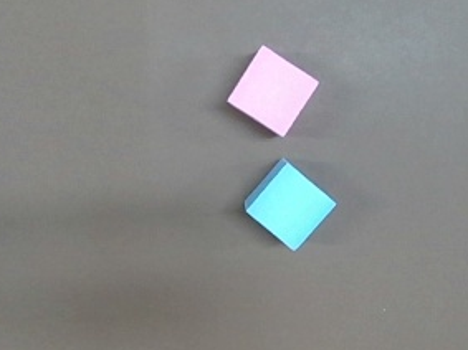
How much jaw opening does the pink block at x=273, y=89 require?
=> 0.063 meters
